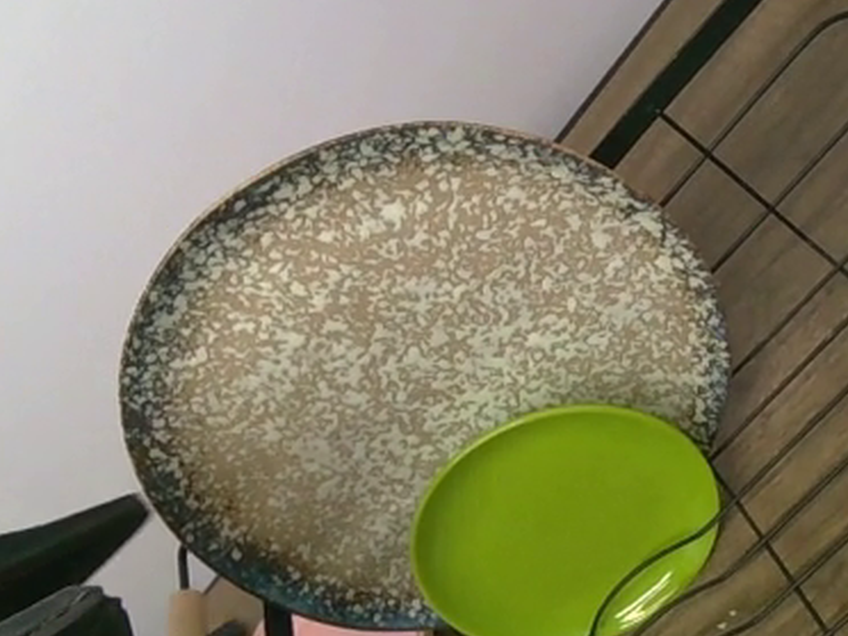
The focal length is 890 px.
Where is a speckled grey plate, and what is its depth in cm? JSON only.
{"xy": [413, 286], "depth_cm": 38.8}
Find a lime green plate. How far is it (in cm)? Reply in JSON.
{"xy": [566, 498], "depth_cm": 43.3}
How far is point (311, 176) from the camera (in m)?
0.347
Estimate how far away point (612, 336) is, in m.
0.422
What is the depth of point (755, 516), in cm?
44.2
